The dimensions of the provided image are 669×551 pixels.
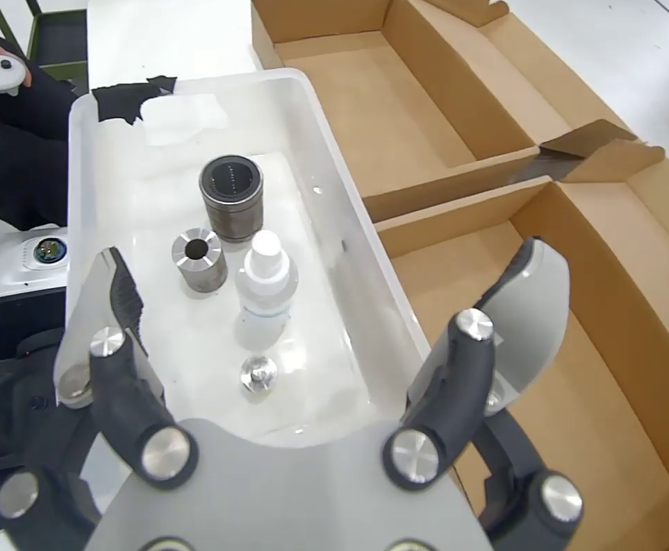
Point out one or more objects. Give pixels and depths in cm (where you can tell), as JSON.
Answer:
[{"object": "white bottle", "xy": [267, 283], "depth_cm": 18.5}, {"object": "dark ring-shaped sleeve", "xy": [232, 198]}, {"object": "small metal cylinder", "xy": [198, 260], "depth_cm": 24.6}]

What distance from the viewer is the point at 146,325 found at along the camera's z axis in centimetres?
27.2

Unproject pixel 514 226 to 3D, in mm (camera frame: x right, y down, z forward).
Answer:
(192, -52, 365)

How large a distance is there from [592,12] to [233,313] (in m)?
3.021

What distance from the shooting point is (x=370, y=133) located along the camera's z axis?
1.253 ft

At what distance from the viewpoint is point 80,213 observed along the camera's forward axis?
197 millimetres

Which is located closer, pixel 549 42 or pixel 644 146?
pixel 644 146

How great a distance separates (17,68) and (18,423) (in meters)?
0.531

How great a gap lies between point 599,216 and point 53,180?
745 mm

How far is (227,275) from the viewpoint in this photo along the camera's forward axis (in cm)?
29.4

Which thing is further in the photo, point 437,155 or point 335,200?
point 437,155

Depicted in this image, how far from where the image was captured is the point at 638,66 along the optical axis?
1757 millimetres

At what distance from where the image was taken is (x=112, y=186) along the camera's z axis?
0.982 ft

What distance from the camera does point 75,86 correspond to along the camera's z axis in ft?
3.182

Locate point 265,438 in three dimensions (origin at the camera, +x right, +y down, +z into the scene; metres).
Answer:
(-0.053, 0.122, 0.262)

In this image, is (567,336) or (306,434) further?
(567,336)

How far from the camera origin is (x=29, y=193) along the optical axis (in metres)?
0.474

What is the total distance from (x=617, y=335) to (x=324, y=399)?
10.37 inches
